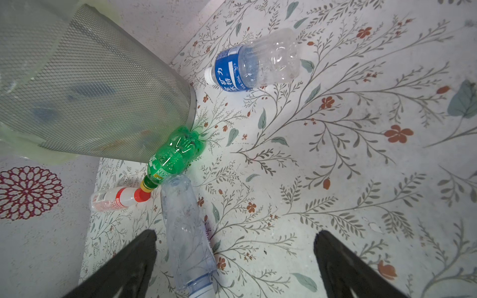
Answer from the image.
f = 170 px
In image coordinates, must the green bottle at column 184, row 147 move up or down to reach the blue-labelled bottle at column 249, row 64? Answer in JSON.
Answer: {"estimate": "up"}
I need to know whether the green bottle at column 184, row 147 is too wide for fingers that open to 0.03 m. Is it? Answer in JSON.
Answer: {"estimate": true}
